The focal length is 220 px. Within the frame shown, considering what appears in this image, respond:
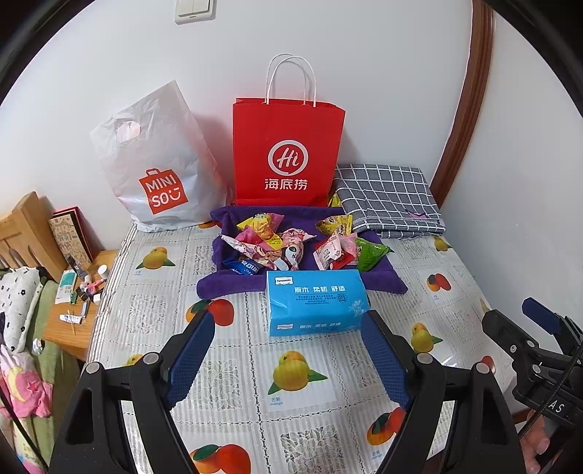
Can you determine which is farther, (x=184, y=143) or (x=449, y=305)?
(x=449, y=305)

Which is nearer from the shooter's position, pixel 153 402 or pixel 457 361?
pixel 153 402

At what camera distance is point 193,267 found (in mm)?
410

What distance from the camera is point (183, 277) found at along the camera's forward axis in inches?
15.39

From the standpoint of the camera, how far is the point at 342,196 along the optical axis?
0.529 m

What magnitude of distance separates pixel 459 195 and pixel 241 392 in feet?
2.769

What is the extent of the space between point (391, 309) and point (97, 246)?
952 millimetres

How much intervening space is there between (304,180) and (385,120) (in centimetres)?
31.2

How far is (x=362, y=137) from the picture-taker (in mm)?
539

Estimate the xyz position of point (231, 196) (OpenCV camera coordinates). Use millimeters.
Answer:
(-142, -144, 548)

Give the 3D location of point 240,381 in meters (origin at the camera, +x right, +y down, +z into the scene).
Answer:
(-0.066, 0.181, 0.275)

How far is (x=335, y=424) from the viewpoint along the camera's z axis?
238 mm

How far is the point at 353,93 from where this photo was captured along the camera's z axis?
44.1 cm

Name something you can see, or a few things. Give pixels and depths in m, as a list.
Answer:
- purple towel (215, 288): 0.360 m
- white plastic shopping bag (157, 164): 0.349 m
- red paper bag (288, 153): 0.432 m
- fruit-patterned counter (302, 430): 0.230 m
- green packet (370, 252): 0.397 m
- blue tissue pack (313, 303): 0.314 m

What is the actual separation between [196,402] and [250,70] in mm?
625

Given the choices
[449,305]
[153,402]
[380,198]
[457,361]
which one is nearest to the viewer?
[153,402]

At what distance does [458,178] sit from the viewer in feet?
1.910

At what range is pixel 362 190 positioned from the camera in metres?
0.558
